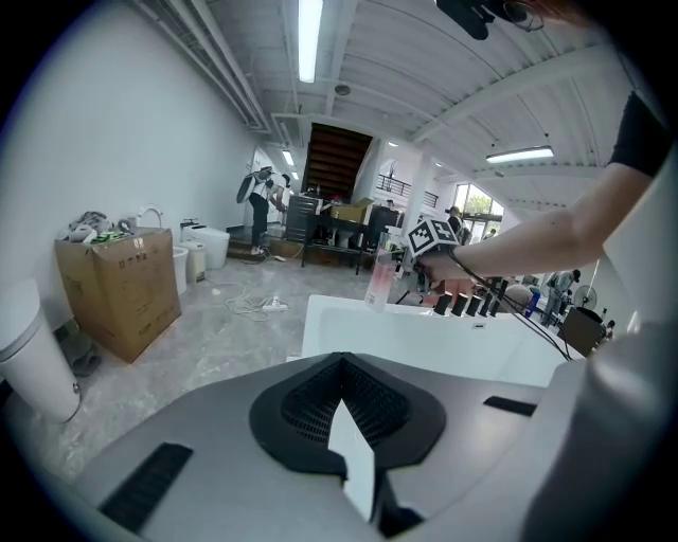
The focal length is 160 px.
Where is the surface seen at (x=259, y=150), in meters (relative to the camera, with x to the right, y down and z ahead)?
(-2.108, -3.172, 3.349)

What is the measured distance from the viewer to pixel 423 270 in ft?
1.093

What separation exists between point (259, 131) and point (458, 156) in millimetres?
4378

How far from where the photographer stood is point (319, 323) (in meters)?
0.394

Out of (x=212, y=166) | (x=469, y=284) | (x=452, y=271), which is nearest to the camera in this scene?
(x=452, y=271)

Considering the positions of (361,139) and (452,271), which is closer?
(452,271)

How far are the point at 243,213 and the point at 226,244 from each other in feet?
7.012

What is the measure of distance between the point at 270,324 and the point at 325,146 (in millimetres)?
3795

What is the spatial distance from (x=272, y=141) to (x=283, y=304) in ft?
14.646

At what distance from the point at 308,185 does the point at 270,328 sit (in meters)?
4.101

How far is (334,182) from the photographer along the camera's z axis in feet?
13.449

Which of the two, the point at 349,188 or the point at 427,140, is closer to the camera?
the point at 427,140

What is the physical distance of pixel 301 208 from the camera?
282.7 centimetres

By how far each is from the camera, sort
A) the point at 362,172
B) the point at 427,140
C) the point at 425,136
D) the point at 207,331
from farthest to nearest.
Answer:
the point at 362,172 > the point at 427,140 > the point at 425,136 > the point at 207,331

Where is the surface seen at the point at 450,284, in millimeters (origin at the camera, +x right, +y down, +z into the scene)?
(1025, 119, 1297)

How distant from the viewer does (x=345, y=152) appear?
3202 millimetres

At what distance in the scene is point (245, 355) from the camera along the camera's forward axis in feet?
2.727

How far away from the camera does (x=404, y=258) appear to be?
0.360 m

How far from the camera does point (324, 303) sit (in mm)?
487

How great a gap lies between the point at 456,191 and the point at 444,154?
556.2cm

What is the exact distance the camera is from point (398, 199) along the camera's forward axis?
8001 millimetres

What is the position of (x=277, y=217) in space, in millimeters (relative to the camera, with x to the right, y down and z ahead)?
(-2018, -1747, 4841)
